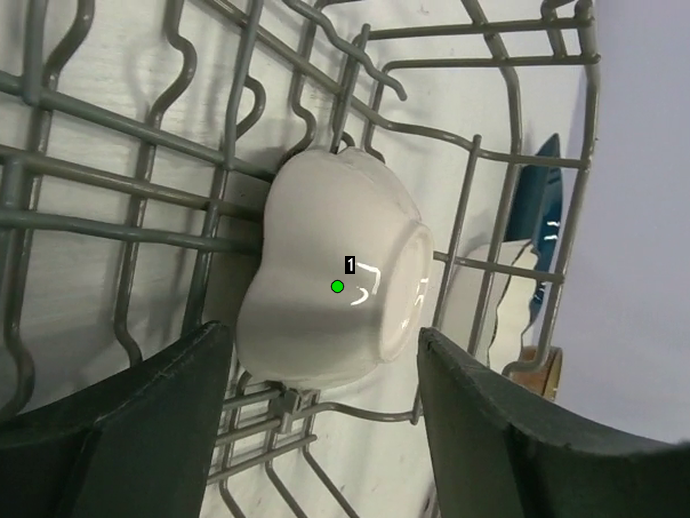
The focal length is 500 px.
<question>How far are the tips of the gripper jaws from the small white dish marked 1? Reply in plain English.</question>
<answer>I estimate 0.017 meters.</answer>
